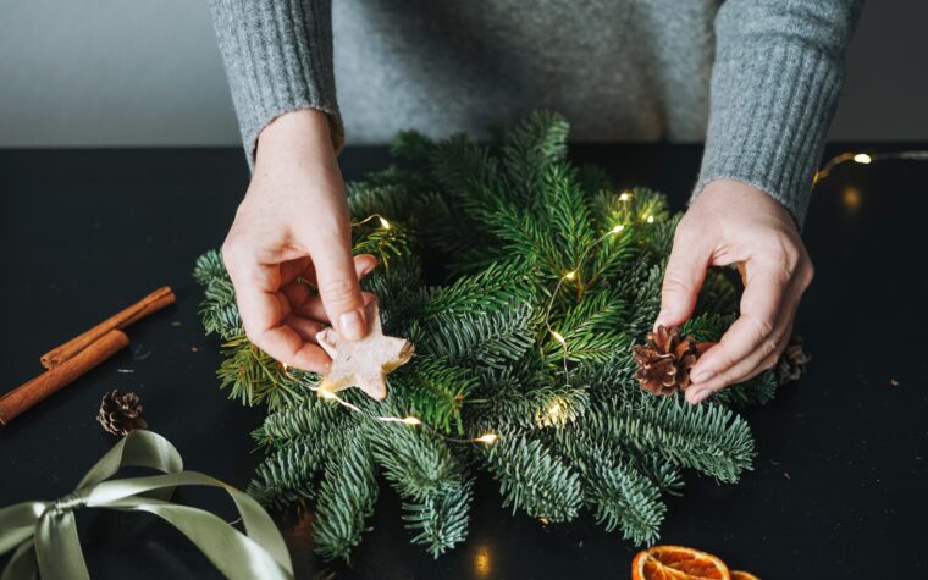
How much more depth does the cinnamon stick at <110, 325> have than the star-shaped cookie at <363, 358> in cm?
14 cm
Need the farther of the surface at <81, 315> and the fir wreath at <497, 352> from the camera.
The surface at <81, 315>
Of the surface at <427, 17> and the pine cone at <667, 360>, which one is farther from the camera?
The surface at <427, 17>
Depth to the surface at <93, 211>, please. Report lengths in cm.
98 cm
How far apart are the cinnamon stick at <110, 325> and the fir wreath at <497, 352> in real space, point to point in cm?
28 cm
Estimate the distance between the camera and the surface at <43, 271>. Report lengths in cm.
91 cm
